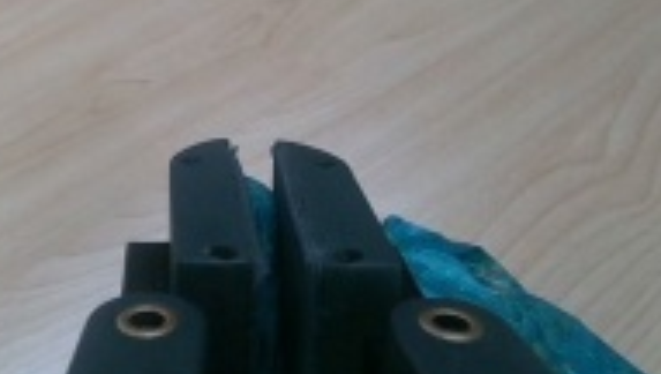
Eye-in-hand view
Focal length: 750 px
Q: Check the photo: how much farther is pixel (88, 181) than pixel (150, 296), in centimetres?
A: 22.5
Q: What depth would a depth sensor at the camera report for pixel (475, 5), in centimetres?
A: 41.6
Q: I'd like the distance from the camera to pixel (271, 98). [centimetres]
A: 34.9
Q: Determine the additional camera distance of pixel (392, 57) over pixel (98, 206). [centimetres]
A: 8.6
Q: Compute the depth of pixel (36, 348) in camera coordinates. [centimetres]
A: 25.6
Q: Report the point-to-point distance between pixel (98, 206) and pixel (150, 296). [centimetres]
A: 23.2
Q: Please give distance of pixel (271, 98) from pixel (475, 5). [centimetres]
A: 13.4
